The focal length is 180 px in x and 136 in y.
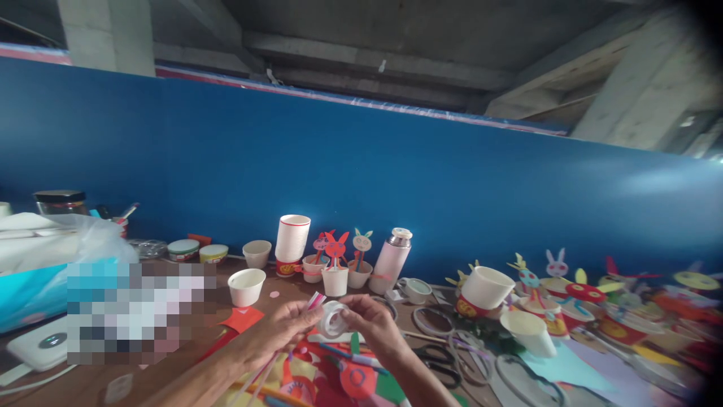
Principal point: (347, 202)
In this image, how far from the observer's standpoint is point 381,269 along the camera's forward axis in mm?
459

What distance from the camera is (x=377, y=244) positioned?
0.57 metres

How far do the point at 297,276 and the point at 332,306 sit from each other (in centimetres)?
25.7

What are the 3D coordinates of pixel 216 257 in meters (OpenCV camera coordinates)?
(-0.357, 0.198, 0.483)

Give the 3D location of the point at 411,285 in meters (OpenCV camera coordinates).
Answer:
(0.176, 0.295, 0.479)

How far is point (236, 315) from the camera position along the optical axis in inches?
13.88

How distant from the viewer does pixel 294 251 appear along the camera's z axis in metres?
0.45

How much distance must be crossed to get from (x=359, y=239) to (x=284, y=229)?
201mm

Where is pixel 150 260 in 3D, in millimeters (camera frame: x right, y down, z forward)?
(-524, 202, 471)

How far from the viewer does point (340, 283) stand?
43.0 cm

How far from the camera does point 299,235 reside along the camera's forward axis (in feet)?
1.45

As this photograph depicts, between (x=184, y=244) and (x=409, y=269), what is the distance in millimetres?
672

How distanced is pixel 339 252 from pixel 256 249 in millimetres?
220

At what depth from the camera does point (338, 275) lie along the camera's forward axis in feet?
1.41

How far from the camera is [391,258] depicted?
43.9cm

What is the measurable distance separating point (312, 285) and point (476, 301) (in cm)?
39.7

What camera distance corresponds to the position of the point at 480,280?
407 millimetres
